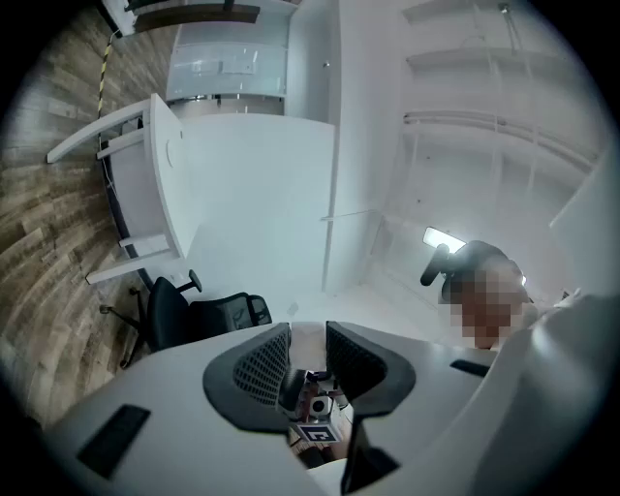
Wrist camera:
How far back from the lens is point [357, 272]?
271.1 centimetres, roughly.
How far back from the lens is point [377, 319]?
231.0 centimetres, roughly.
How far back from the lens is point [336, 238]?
202.4 centimetres, roughly.
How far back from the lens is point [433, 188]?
169.8 centimetres, roughly.
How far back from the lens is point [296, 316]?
223.7 centimetres, roughly.
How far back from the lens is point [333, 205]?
176.1 centimetres, roughly.
